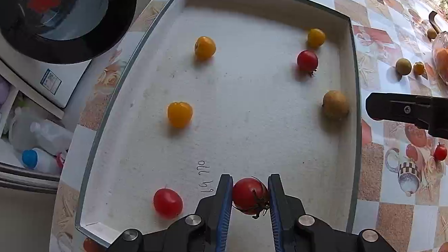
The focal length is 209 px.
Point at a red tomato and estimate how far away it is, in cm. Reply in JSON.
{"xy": [250, 195], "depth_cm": 10.8}
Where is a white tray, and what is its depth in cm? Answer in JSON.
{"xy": [355, 85], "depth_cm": 18.3}
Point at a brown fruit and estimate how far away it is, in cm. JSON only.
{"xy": [335, 104], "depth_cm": 18.0}
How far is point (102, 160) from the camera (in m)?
0.14
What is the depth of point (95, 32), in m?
0.46
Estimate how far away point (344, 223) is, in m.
0.14
